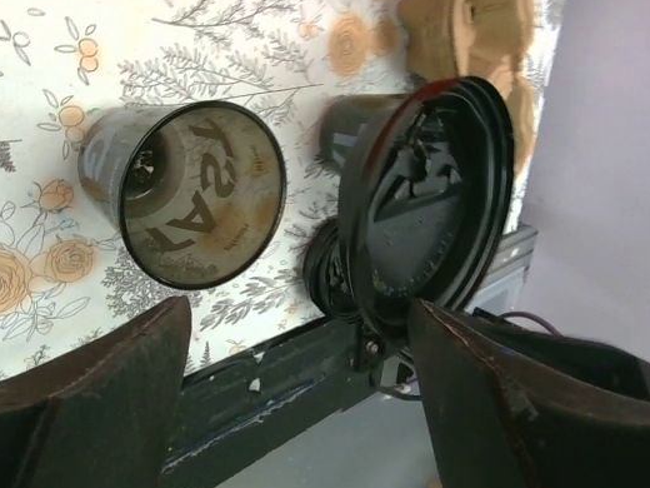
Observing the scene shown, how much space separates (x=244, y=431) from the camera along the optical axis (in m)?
0.431

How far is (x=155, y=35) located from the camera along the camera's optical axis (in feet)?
0.898

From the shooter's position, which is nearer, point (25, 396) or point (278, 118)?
point (25, 396)

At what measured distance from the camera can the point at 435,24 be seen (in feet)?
1.179

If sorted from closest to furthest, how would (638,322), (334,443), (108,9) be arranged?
(108,9) → (334,443) → (638,322)

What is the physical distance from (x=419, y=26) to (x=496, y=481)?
0.374 m

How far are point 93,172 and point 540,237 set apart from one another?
675mm

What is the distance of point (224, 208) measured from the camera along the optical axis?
271 mm

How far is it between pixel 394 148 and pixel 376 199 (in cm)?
1.7

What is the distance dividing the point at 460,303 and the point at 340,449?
1.417 ft

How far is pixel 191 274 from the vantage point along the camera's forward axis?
0.235 meters

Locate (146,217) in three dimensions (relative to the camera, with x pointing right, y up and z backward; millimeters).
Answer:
(-105, 16, -285)

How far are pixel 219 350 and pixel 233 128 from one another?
0.659ft

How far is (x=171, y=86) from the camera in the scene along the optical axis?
0.951 feet

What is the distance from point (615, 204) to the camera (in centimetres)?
66.0

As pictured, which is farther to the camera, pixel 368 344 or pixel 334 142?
pixel 368 344

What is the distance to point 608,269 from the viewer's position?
688 millimetres

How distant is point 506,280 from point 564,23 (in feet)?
1.171

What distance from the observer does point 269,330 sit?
0.416 metres

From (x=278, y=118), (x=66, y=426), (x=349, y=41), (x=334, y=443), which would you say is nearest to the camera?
(x=66, y=426)

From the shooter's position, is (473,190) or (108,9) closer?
(473,190)

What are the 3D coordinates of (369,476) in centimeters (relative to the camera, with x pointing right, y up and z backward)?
(5.8, -30.6, -64.3)

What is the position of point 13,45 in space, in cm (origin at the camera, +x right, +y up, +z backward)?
(-15.0, 9.5, -22.8)
